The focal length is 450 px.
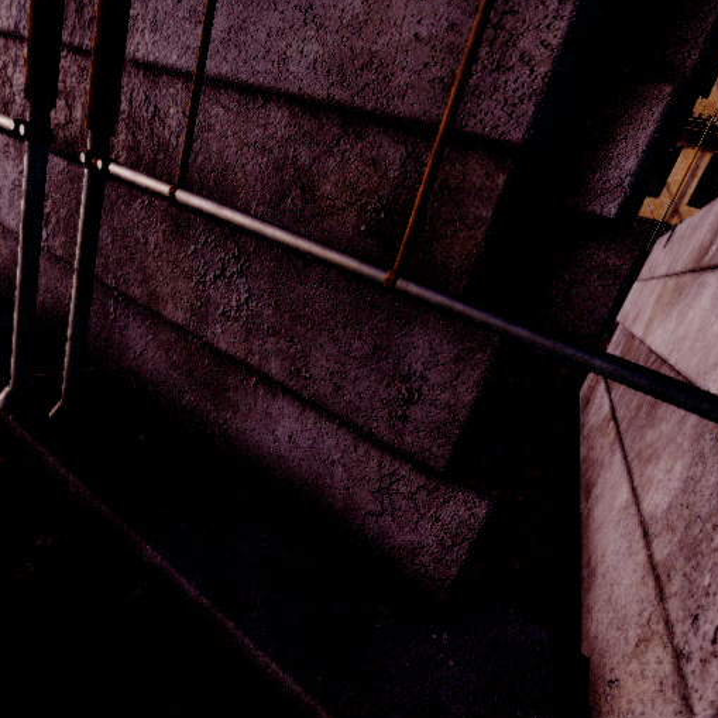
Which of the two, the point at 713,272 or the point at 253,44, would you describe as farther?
the point at 713,272

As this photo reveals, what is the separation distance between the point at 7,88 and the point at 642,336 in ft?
10.8

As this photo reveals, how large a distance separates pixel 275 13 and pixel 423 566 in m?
1.51

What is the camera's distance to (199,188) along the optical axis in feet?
4.83

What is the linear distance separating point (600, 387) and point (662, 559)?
2.44 m

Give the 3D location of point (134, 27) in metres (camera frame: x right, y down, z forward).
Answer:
(-0.73, -1.07, 1.53)

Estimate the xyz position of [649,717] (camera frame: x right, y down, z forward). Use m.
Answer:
(0.51, 0.64, 0.76)

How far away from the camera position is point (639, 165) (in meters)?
1.33

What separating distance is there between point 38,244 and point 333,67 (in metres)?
0.94

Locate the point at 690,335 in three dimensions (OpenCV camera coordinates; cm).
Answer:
(120, -8, 160)

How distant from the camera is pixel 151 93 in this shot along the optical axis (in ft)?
5.07

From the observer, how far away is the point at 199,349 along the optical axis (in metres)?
1.53

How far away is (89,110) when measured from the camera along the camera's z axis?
3.92ft

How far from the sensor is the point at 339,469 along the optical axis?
1.28 metres

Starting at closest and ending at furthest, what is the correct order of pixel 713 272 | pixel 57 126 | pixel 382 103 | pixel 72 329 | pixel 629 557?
pixel 382 103
pixel 629 557
pixel 72 329
pixel 713 272
pixel 57 126

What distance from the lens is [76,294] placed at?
4.40ft

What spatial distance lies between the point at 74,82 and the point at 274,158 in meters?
1.05

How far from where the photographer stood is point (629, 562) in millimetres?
1171

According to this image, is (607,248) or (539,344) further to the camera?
(607,248)

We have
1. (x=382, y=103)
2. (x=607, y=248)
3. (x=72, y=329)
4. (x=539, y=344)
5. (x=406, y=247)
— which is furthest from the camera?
(x=607, y=248)

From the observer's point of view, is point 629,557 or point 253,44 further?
point 253,44

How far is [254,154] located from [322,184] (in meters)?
0.26

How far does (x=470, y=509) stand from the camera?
42.5 inches
